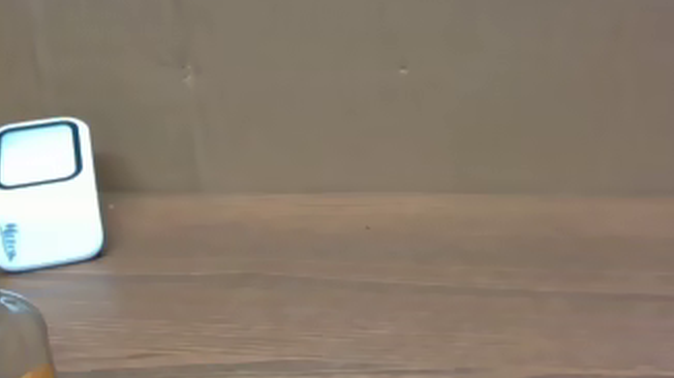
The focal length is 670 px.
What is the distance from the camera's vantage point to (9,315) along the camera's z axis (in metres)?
0.219

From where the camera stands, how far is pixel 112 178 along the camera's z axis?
0.655 metres

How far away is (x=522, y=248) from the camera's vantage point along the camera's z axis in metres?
0.535

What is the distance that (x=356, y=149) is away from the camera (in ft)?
2.048

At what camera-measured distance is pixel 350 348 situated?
0.419m

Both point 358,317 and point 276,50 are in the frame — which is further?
point 276,50

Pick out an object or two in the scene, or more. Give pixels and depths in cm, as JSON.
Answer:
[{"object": "scanner", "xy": [42, 191], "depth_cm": 50.5}]

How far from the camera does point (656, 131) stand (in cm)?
59.9

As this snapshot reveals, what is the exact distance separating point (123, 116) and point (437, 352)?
0.380m

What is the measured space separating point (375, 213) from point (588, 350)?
0.224 metres

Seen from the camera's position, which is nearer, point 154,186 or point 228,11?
point 228,11

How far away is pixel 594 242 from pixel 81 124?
43.1 cm

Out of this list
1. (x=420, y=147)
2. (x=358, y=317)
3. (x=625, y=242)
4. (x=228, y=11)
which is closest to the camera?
(x=358, y=317)

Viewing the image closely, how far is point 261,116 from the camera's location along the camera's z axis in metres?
0.618

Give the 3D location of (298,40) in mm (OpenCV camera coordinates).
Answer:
(-35, -129, 588)

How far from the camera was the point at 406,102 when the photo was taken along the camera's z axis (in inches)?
23.77

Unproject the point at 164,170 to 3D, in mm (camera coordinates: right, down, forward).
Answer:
(-171, -18, 647)

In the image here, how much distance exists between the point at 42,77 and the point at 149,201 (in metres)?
0.159
